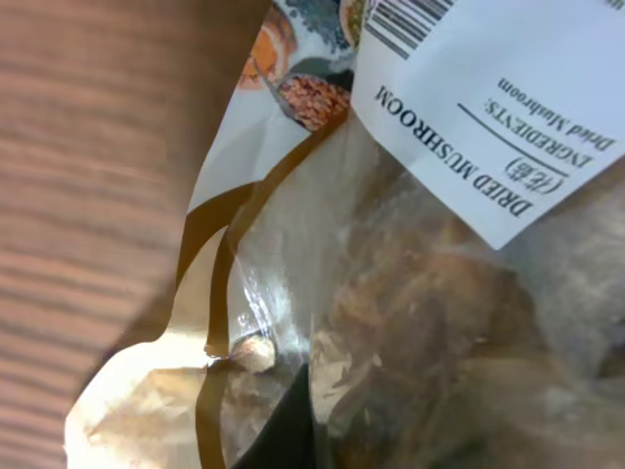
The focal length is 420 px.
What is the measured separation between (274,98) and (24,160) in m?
0.07

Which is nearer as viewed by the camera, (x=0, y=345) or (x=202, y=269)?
(x=202, y=269)

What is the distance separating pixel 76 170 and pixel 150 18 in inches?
1.62

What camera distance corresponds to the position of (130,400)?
124 mm

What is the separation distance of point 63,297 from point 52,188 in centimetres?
3.2

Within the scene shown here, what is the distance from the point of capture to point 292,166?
0.320 ft

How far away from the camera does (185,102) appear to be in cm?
9.7

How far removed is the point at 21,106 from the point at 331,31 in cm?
7.6

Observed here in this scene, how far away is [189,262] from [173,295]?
13 millimetres

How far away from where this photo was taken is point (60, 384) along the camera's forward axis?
13.2 cm

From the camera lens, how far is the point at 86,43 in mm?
95

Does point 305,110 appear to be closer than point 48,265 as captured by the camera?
Yes

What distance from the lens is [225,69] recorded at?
93 mm

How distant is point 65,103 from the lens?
101 millimetres

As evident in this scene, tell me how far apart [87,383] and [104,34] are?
0.324 feet

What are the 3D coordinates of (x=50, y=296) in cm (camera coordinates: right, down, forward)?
(-7.3, 1.7, 12.1)

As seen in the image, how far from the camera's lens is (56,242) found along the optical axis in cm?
11.5

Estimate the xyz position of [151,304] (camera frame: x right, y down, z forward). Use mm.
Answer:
(-44, 19, 117)

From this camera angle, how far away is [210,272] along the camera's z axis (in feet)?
0.35

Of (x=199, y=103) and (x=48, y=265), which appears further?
(x=48, y=265)

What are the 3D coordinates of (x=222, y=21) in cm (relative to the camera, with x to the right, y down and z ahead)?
(-1.9, -4.5, 9.0)
